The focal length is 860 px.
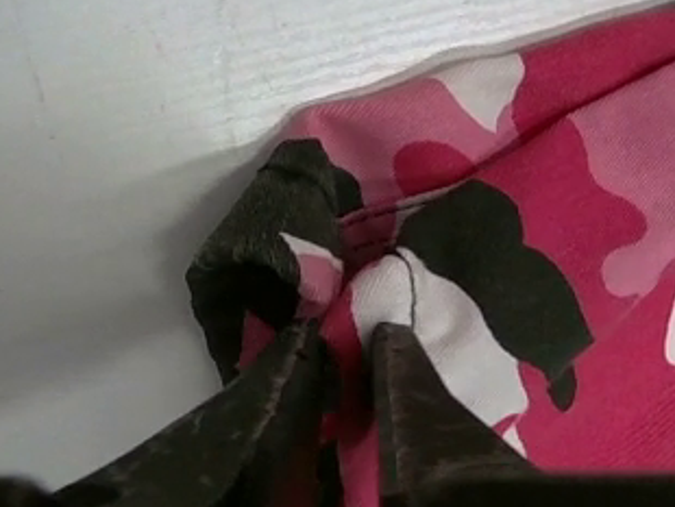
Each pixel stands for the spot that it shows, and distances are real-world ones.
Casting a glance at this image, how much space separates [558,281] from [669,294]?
50 millimetres

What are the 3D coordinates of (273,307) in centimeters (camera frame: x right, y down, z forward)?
(-1.1, 1.0, 15.4)

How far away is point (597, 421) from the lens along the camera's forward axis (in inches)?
8.22

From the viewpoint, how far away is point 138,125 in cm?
15.0

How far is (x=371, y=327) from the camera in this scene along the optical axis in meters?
0.152

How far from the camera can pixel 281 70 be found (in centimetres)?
15.5

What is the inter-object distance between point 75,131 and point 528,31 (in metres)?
0.089

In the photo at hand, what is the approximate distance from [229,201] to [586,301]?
7.5 cm

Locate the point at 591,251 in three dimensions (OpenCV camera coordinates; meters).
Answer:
(0.052, 0.000, 0.172)

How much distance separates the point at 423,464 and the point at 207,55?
91mm

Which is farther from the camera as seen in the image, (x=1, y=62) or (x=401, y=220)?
(x=401, y=220)

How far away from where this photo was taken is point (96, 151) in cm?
14.9

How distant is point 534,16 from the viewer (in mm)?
169

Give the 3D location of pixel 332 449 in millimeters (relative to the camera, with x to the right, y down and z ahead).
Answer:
(-1, 36, 156)

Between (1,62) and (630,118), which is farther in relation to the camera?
(630,118)

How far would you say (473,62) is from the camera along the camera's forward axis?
0.544ft

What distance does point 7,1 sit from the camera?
13.5 centimetres

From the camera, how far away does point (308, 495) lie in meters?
0.131

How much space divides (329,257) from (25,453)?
72 mm

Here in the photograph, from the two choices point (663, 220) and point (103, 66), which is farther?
point (663, 220)

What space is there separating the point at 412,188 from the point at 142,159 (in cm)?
5.1
